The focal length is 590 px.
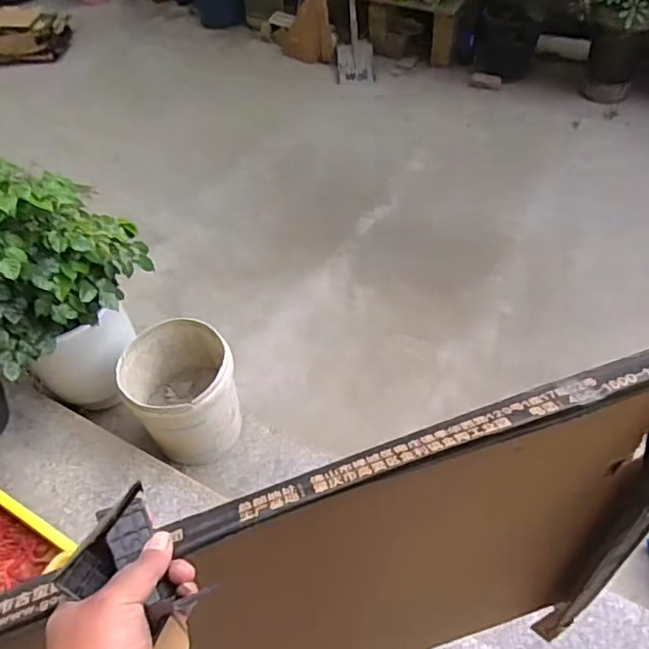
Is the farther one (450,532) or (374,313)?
(374,313)

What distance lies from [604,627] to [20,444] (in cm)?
165.3

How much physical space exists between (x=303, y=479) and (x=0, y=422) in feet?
5.281

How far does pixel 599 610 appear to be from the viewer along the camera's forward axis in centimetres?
149.4

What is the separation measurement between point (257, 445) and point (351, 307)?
0.738 meters

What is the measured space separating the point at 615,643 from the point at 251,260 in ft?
6.485

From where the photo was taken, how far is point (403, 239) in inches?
107.78

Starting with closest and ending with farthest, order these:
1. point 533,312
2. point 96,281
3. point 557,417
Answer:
1. point 557,417
2. point 96,281
3. point 533,312

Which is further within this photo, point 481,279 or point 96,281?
point 481,279

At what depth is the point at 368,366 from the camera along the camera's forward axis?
7.229 feet

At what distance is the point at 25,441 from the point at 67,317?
1.466 ft

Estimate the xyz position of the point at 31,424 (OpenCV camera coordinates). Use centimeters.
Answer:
(-86.6, 29.4, 173.9)

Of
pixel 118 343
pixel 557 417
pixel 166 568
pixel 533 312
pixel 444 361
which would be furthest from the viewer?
pixel 533 312

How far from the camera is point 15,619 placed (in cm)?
38.7

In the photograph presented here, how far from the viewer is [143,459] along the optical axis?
166.0cm

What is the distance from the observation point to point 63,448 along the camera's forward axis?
1715mm

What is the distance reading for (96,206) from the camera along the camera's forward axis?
2662 millimetres

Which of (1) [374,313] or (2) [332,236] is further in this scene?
(2) [332,236]

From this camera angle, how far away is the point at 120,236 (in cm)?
164.7

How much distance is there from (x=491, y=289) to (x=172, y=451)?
56.92 inches

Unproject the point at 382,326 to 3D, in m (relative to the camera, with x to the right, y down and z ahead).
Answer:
(0.226, 0.007, 2.276)

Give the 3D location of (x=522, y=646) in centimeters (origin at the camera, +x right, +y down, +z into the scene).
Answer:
(49.0, 79.6, 145.6)

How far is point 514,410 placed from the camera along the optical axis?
456 mm
